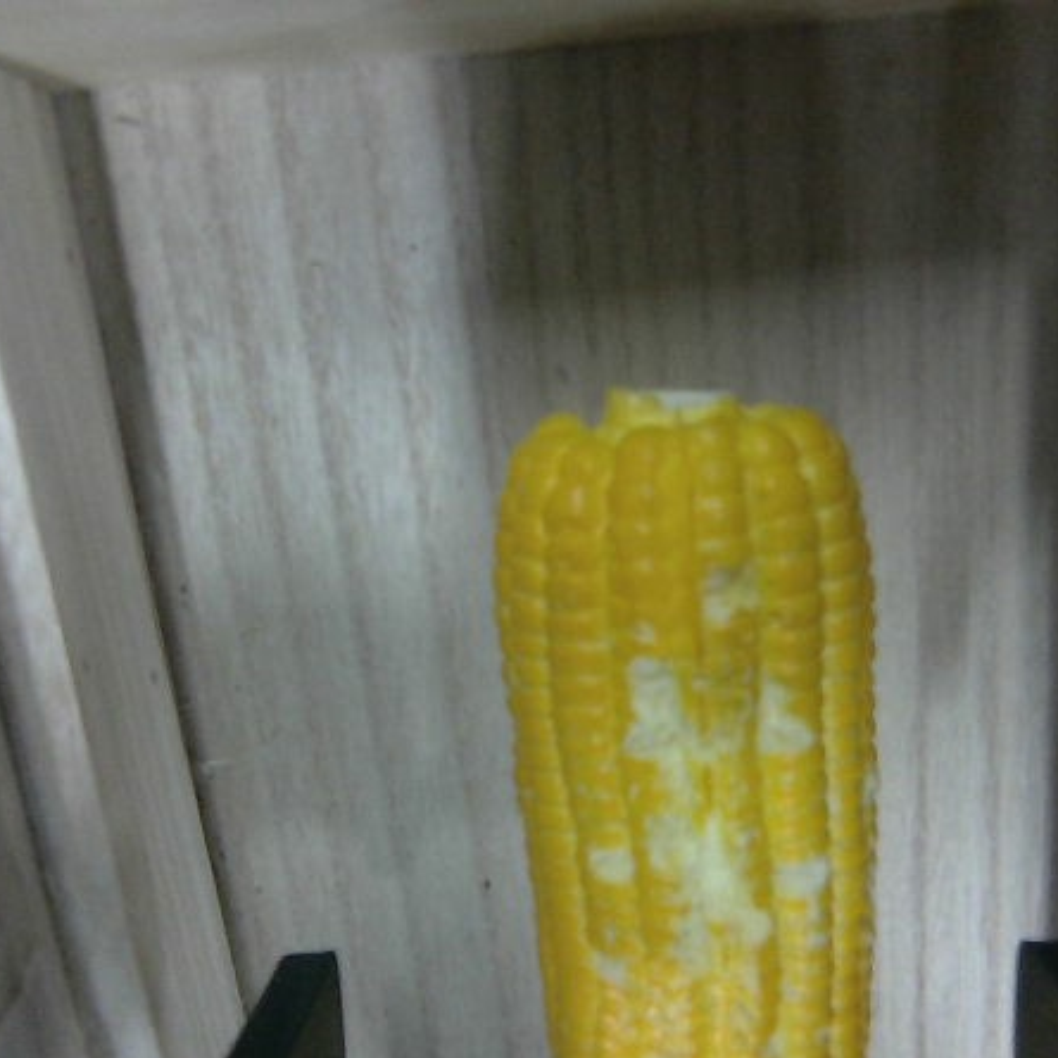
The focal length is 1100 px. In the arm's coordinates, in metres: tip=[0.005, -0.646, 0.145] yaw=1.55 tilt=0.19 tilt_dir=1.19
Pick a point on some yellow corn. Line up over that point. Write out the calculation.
Yellow corn: at (685, 593)
Going straight down, the gripper lands at: (669, 970)
Gap right in the image ≈ -0.007 m
Gap up in the image ≈ 0.064 m
Image right, in the arm's axes = (cos(yaw), sin(yaw)) = (cos(1.55), sin(1.55)) = (0.021, 1.000)
Image up, in the arm's axes = (-sin(yaw), cos(yaw)) = (-1.000, 0.021)
Move = gap right × image right + gap up × image up = -0.007 × (0.021, 1.000) + 0.064 × (-1.000, 0.021) = (-0.064, -0.006) m
Target = tip + move = (0.005, -0.646) + (-0.064, -0.006) = (-0.059, -0.652) m
Distance to move = √((-0.064)² + (-0.006)²) = 0.064 m
Lined up before the move (within 0.02 m)? 0.064 ≥ 0.02, so no
